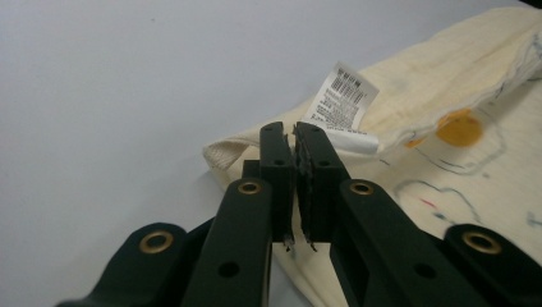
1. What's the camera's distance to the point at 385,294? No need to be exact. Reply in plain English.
The range from the camera to the point at 385,294 is 5 cm.
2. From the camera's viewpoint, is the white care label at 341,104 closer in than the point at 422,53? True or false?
true
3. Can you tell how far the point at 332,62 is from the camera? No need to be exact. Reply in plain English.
In camera coordinates, the point at 332,62 has a depth of 22 cm.
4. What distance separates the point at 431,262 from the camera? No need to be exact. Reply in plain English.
In this image, the depth of the point at 431,262 is roughly 5 cm.
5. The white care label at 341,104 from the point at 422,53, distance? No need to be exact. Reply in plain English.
From the white care label at 341,104 to the point at 422,53 it is 11 cm.
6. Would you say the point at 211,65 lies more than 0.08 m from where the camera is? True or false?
true
